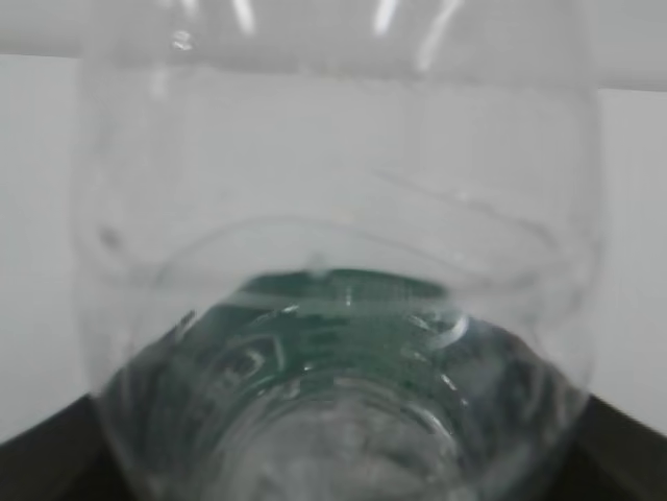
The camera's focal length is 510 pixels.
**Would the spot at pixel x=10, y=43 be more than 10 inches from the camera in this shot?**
yes

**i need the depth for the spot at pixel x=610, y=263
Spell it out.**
nine inches

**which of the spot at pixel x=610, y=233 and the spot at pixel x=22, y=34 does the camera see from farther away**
the spot at pixel x=22, y=34

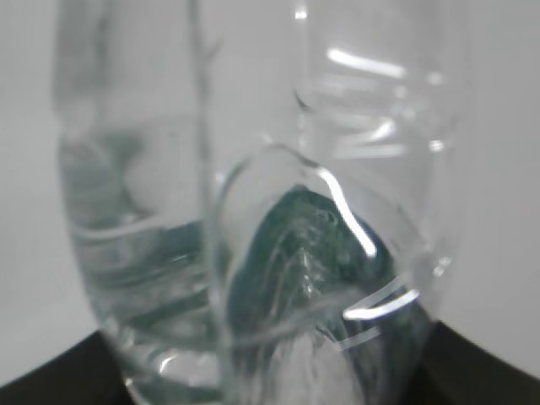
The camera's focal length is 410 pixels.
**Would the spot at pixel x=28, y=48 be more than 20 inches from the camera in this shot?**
no

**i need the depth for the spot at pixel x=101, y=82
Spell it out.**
eleven inches

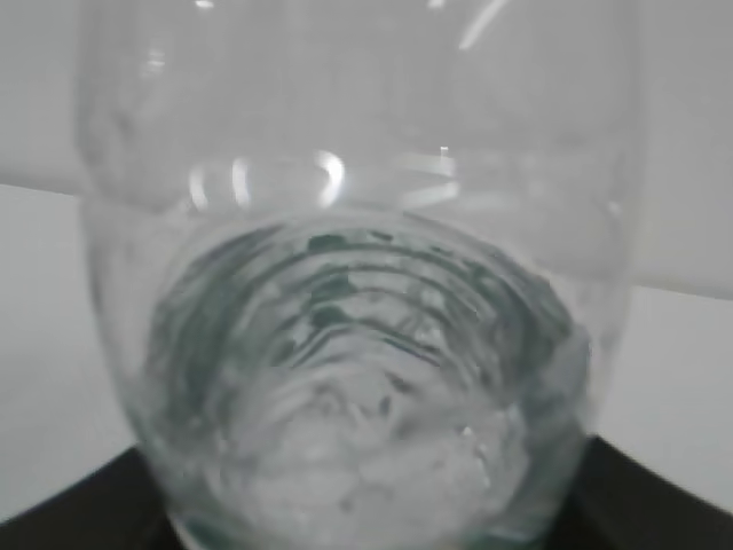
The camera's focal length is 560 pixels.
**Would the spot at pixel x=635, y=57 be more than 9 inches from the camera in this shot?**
yes

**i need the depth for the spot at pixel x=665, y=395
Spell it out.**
fifteen inches

